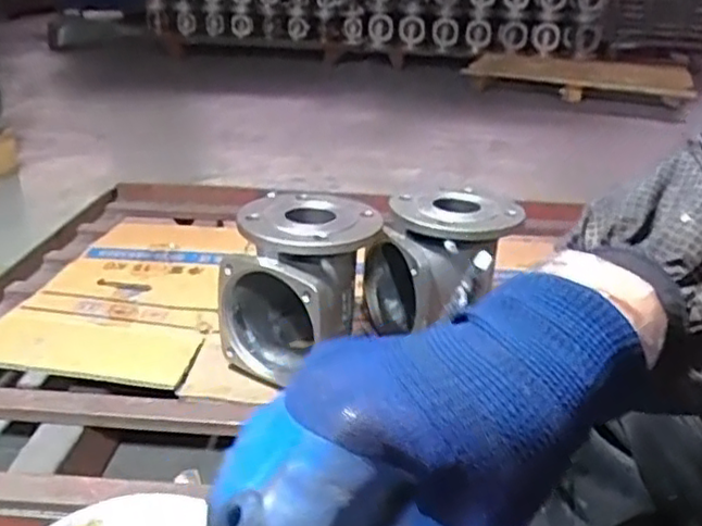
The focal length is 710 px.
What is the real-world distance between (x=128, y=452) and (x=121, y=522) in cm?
46.1

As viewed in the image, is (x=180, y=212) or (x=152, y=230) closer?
(x=152, y=230)

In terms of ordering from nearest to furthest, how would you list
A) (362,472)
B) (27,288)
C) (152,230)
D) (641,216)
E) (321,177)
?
(362,472)
(641,216)
(27,288)
(152,230)
(321,177)

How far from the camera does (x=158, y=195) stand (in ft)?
5.298

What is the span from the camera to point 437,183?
2402mm

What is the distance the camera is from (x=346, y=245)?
2.753ft

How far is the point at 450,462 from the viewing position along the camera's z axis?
19.3 centimetres

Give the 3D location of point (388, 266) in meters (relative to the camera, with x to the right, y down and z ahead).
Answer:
(0.055, 0.006, 1.030)

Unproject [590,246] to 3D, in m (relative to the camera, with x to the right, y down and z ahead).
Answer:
(0.099, -0.007, 0.293)

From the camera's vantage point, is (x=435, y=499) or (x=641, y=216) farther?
(x=641, y=216)

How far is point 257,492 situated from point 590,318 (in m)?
0.120

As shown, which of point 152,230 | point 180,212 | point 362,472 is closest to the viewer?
point 362,472

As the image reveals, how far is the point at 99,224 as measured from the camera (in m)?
1.403

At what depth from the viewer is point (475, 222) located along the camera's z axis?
0.907 metres

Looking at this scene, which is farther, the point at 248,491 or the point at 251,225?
the point at 251,225

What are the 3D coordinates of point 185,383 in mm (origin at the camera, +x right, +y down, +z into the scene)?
(-205, 149, 878)

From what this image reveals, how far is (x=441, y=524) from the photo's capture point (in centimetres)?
19.6

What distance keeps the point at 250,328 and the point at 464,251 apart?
296mm

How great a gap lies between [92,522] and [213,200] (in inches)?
45.43

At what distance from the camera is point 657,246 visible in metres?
0.267

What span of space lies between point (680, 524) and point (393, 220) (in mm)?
524

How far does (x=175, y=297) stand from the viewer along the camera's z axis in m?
1.111

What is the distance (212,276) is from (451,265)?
1.439 feet
